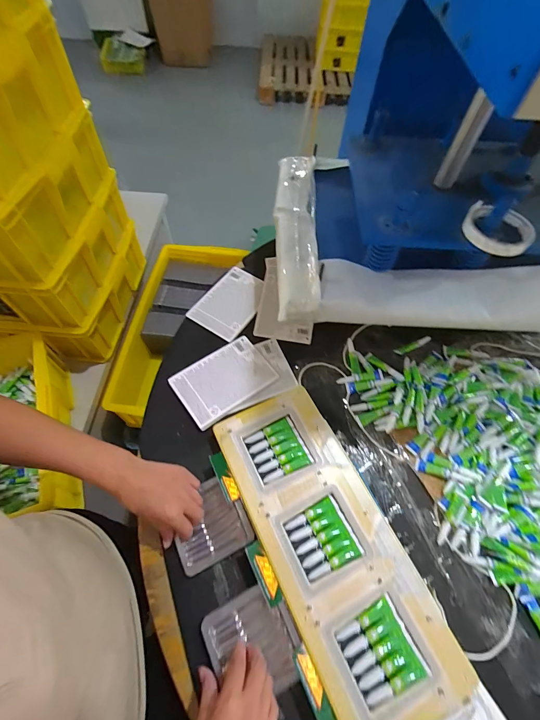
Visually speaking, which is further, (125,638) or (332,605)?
(332,605)

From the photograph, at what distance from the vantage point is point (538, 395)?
0.576 metres

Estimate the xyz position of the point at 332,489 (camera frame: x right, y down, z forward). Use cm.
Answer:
(9.2, 19.2, 48.2)

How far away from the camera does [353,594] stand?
420 mm

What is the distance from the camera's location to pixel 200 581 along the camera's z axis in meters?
0.455

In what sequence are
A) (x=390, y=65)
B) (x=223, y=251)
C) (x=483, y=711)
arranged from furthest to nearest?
(x=223, y=251) → (x=390, y=65) → (x=483, y=711)

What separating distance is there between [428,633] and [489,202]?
1.935ft

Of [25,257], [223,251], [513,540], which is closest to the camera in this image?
[513,540]

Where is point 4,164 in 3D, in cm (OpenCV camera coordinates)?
(-39.0, -28.8, 48.0)

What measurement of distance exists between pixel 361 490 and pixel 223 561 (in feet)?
0.737

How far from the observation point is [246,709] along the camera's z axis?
1.046 feet

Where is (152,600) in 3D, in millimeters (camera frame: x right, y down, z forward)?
(-162, 332, 450)

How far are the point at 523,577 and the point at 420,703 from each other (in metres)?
0.218

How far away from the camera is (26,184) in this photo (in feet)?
1.699

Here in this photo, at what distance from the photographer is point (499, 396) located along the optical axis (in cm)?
56.6

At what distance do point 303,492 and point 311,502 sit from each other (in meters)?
0.018

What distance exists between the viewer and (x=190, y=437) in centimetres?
55.0

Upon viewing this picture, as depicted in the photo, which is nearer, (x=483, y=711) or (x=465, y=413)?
(x=483, y=711)

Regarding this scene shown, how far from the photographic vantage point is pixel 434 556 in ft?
1.541

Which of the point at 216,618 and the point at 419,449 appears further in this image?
the point at 419,449

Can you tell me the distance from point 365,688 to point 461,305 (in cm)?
51.6

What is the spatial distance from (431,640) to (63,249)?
2.744 ft

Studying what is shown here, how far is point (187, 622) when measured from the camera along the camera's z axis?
43.0 cm
